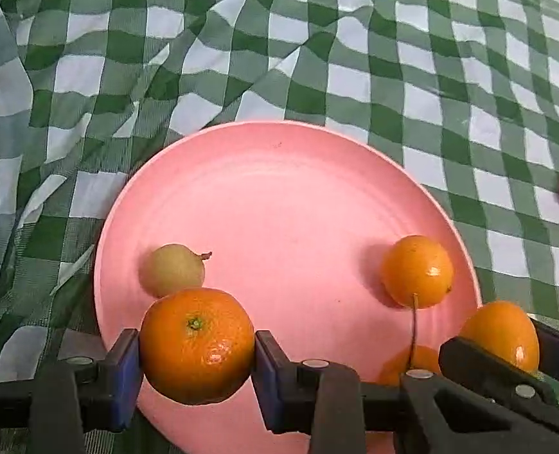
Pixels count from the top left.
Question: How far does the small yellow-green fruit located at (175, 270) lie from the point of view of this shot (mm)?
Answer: Estimated at 210 mm.

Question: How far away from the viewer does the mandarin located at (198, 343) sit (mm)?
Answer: Looks like 131 mm.

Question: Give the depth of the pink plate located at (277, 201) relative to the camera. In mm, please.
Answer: The depth is 267 mm.

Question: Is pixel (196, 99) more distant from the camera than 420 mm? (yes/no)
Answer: No.

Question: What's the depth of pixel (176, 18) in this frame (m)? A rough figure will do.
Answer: About 0.33 m.

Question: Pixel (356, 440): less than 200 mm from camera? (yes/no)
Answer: Yes.

